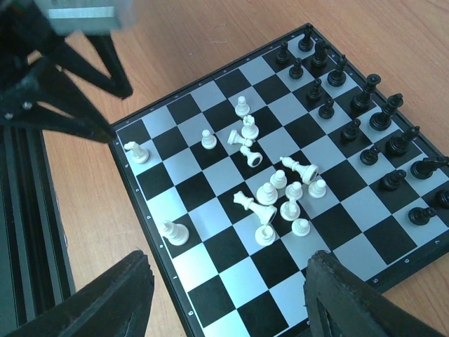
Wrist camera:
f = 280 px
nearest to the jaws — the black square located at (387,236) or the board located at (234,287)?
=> board
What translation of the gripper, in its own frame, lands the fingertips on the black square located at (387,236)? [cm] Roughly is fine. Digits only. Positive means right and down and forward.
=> [14, 8, 12]
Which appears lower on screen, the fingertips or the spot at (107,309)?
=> the spot at (107,309)
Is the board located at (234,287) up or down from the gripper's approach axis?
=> down
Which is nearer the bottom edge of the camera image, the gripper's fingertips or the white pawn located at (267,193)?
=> the gripper's fingertips
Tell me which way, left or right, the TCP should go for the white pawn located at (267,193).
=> right
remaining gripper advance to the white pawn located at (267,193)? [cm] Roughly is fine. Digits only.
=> 15
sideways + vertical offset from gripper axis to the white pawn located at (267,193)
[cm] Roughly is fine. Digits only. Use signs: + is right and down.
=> [4, 6]
